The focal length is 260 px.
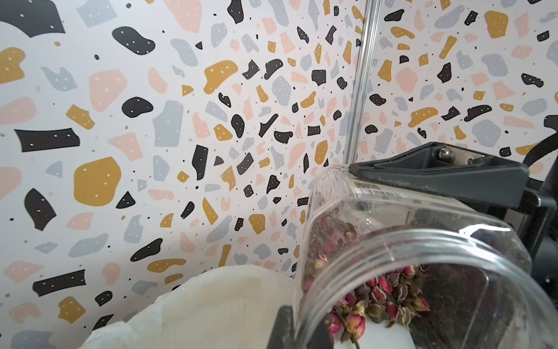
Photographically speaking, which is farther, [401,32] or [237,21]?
[401,32]

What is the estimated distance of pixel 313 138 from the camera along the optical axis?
26.29 inches

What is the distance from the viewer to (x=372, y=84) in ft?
2.34

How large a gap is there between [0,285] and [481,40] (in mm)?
880

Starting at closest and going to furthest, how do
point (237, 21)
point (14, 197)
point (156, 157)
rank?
1. point (14, 197)
2. point (156, 157)
3. point (237, 21)

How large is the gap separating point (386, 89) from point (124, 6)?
59.7cm

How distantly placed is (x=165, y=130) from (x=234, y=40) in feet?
0.60

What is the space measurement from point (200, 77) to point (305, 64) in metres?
0.25

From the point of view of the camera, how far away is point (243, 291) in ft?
0.84

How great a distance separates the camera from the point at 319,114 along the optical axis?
65.9 centimetres

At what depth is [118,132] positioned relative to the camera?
14.76 inches

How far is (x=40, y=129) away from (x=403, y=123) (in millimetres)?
702

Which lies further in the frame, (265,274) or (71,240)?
(71,240)

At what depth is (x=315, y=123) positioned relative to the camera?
65.4 centimetres

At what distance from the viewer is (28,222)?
0.33m

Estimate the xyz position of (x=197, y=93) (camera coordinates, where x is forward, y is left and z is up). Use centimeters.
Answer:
(43.9, 12.9, 12.4)

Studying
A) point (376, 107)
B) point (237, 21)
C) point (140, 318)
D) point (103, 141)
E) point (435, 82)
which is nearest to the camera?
point (140, 318)

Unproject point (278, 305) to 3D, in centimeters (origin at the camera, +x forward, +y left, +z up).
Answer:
(23.9, -0.1, -11.1)

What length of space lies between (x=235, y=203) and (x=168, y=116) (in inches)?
8.36

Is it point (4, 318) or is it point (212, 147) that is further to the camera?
point (212, 147)

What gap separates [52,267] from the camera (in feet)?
1.18

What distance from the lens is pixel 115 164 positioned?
0.38m

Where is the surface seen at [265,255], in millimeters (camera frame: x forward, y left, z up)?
(664, 31, -191)
